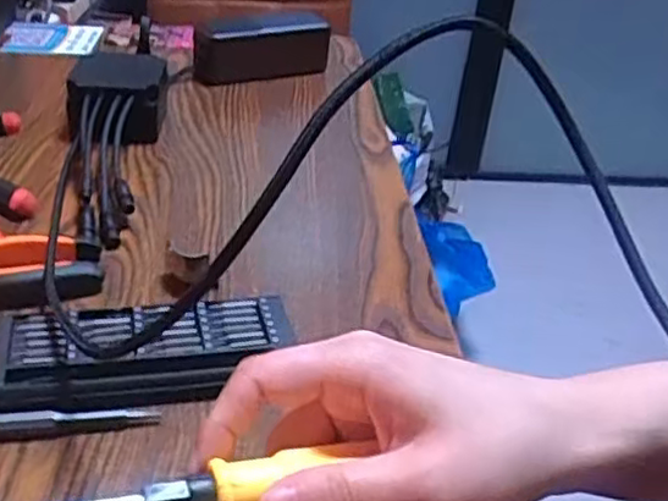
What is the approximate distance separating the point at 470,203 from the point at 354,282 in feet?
4.72

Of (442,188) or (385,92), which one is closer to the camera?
(385,92)

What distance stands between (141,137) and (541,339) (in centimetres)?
108.2

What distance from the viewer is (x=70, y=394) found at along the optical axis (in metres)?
0.37

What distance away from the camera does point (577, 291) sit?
1.52 m

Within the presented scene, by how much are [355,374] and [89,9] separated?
1.00m

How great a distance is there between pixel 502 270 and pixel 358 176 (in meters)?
0.93

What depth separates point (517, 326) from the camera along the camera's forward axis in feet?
4.92

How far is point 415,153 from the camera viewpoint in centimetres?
180.3

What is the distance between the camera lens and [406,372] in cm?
26.7

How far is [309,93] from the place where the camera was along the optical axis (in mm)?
769

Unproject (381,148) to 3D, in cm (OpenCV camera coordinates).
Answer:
(3.9, -8.6, 66.6)

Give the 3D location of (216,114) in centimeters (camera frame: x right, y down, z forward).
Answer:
(-10.6, -12.3, 69.3)

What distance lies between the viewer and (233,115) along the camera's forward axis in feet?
2.26

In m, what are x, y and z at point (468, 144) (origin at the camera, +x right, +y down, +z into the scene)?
(0.328, -0.265, 2.000)

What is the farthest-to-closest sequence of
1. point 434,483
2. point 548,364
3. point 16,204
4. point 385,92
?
point 385,92, point 548,364, point 16,204, point 434,483

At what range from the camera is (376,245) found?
523 mm

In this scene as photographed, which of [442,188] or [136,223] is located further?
[442,188]

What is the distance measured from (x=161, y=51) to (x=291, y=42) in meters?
0.16

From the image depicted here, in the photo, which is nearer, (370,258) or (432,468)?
(432,468)

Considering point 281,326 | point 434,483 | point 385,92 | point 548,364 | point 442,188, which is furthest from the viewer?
point 442,188

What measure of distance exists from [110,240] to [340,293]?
0.15m

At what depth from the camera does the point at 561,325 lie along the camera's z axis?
151.4 centimetres
